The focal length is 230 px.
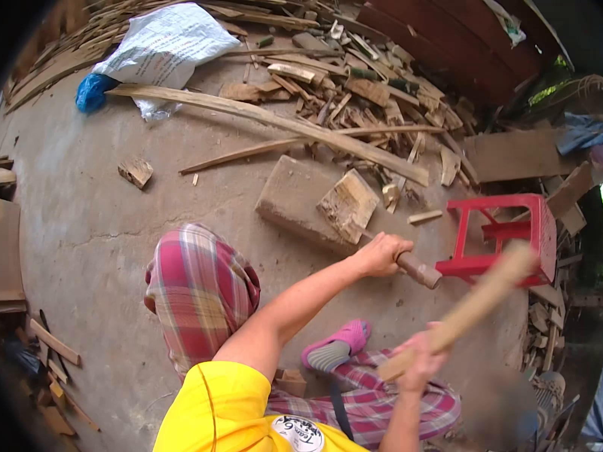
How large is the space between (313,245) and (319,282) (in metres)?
0.334

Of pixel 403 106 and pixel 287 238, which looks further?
pixel 403 106

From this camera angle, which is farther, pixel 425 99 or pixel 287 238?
pixel 425 99

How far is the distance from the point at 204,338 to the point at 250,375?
0.238 ft

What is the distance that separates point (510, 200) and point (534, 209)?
0.117 m

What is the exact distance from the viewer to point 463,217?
77.7 cm

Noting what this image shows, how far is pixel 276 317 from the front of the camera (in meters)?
0.305

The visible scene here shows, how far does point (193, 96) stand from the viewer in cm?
63.5

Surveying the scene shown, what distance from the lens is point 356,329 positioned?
0.649m

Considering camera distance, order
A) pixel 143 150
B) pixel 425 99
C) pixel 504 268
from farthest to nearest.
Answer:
1. pixel 425 99
2. pixel 143 150
3. pixel 504 268

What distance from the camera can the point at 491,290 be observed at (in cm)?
21.4

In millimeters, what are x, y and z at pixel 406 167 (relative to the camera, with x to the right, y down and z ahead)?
(367, -210, 738)

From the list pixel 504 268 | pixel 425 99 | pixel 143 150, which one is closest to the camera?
pixel 504 268

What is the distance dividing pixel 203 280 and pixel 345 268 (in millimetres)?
254

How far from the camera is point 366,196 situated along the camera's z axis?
1.886 feet

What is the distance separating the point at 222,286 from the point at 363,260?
0.862ft

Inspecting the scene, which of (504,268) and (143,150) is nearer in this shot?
(504,268)

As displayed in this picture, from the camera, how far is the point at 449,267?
757 mm

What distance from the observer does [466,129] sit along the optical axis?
1.034 m

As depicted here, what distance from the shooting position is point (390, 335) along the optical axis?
2.434 feet

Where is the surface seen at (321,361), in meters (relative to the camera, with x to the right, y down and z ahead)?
(0.049, 0.385, 0.574)

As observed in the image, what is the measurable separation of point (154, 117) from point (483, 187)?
1.683 meters

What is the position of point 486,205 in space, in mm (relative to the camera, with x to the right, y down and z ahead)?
(730, -88, 699)
